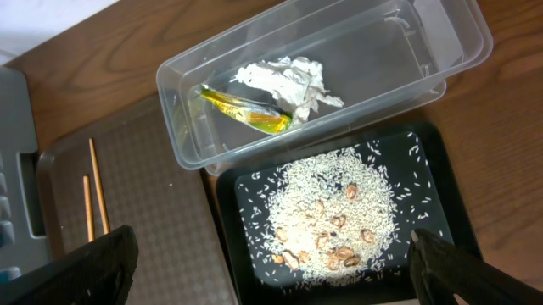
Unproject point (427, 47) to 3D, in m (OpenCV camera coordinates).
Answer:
(0.192, -0.127, 0.331)

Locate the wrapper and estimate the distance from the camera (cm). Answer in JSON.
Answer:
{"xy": [246, 110], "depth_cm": 36.5}

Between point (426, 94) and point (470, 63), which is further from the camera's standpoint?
point (426, 94)

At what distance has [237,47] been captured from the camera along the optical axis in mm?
347

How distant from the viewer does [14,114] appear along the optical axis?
18.61 inches

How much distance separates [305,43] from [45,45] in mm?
483

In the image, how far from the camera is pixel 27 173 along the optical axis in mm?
461

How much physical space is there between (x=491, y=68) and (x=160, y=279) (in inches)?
20.44

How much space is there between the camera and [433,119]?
1.087 ft

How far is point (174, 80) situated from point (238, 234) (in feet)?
0.720

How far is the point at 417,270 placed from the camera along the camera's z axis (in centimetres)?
9.1

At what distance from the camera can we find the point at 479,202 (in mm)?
313

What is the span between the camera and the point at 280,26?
348 millimetres

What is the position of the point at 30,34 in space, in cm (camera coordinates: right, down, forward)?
(-42.1, -20.8, 48.3)

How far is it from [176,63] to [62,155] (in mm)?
312

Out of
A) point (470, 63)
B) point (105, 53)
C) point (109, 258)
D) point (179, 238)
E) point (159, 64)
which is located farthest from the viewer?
point (105, 53)

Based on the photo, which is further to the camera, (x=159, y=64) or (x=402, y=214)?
(x=159, y=64)

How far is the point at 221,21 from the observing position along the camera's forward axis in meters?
0.414
